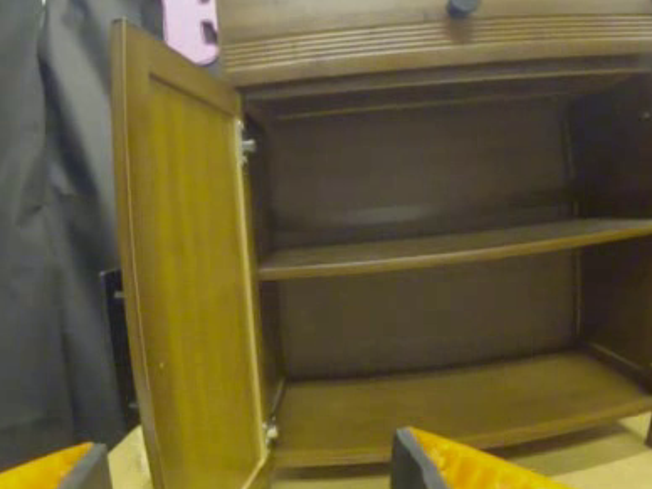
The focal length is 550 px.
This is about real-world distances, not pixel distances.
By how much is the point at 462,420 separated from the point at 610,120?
24.96 inches

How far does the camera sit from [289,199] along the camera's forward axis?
1.079 meters

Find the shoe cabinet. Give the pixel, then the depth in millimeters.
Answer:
(446,21), 656 millimeters

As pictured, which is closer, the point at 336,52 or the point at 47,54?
the point at 336,52

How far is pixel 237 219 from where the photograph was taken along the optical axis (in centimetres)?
70.2

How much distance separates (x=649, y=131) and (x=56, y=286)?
150.1 centimetres

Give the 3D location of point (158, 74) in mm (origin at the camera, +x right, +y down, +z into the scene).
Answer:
(-159, -185, 476)

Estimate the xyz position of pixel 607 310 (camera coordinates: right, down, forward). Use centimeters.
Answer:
(55.3, 16.1, 95.1)

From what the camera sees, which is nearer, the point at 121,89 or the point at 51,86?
the point at 121,89

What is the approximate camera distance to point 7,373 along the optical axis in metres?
1.172

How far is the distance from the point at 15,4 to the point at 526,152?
5.214ft

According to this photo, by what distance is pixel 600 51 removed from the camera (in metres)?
0.648

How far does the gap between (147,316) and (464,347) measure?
841mm

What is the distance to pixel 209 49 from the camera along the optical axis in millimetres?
1534

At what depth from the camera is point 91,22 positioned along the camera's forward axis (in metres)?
1.527

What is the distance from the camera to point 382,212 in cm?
108.3

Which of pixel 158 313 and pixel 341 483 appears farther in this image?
pixel 341 483

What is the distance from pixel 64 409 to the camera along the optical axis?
1354 millimetres
